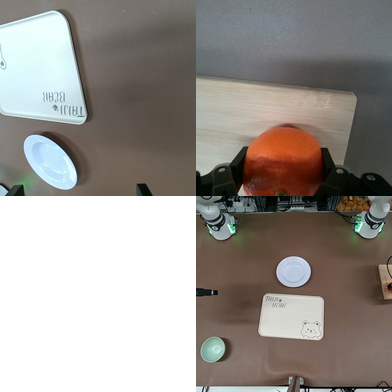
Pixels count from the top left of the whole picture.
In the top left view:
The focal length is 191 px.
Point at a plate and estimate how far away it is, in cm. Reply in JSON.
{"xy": [50, 162], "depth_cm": 65.8}
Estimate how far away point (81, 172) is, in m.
0.610
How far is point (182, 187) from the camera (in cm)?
43.7
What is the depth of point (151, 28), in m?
0.318
